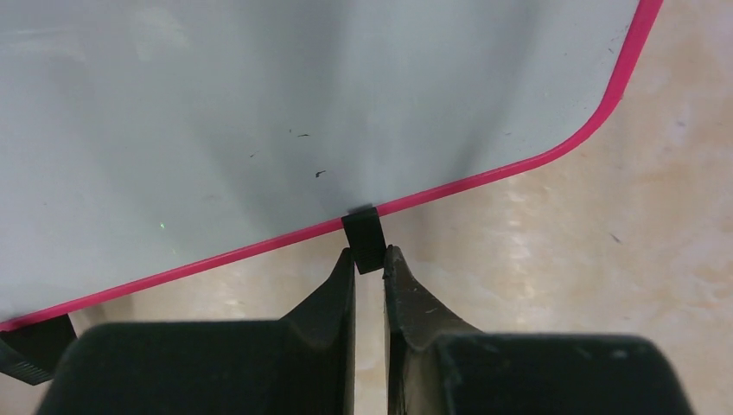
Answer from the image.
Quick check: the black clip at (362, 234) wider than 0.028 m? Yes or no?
No
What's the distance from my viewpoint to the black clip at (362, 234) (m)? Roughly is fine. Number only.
0.13
